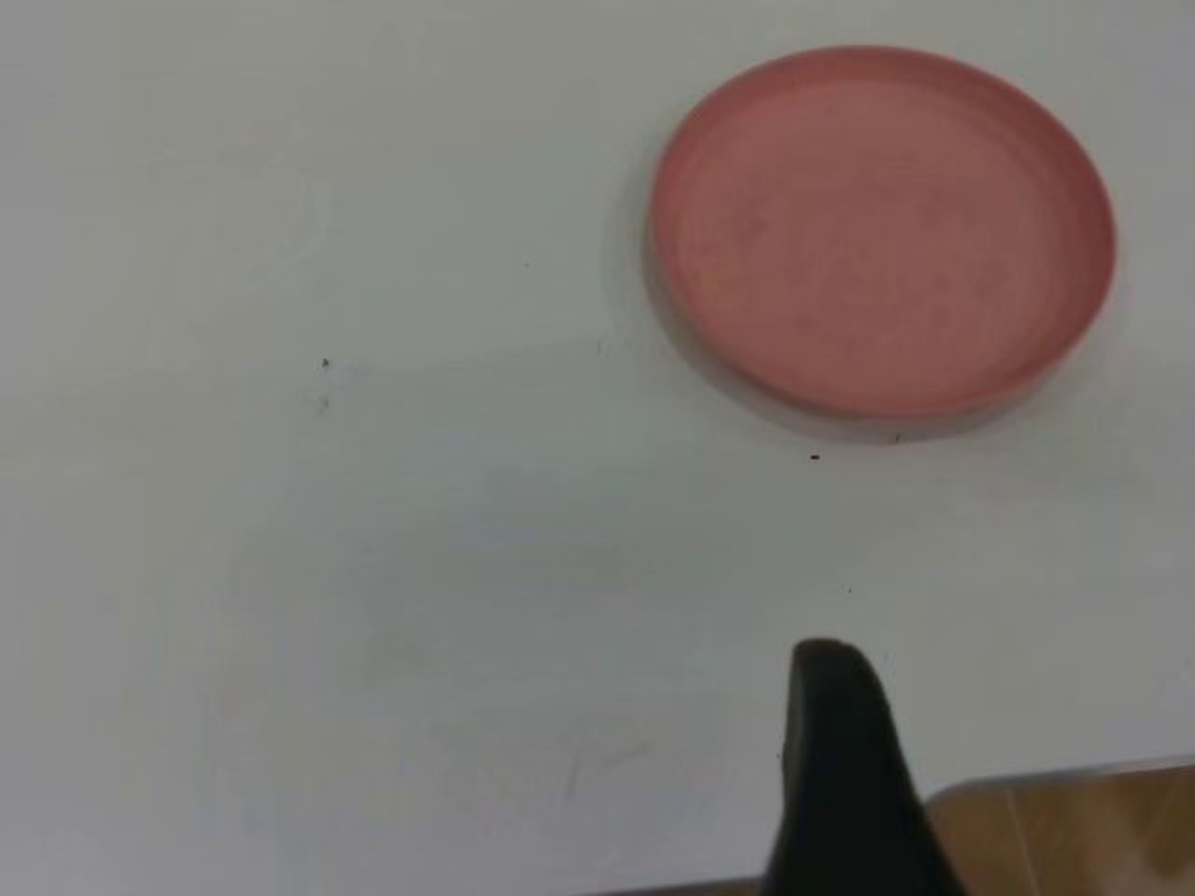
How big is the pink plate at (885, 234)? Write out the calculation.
Real size ≈ 20.2 cm
Edge pixels: (652, 232), (1113, 232)
Apparent size = 1113 - 652 = 461 px
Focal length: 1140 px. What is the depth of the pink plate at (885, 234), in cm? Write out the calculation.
Depth = focal length · real size / apparent size = 1140 · 20.2 / 461 = 50.0 cm
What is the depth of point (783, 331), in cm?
49.9
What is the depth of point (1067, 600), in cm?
44.5
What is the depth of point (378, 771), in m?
0.420
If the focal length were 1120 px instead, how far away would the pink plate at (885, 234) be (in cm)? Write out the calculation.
Depth = focal length · real size / apparent size = 1120 · 20.2 / 461 = 49.1 cm
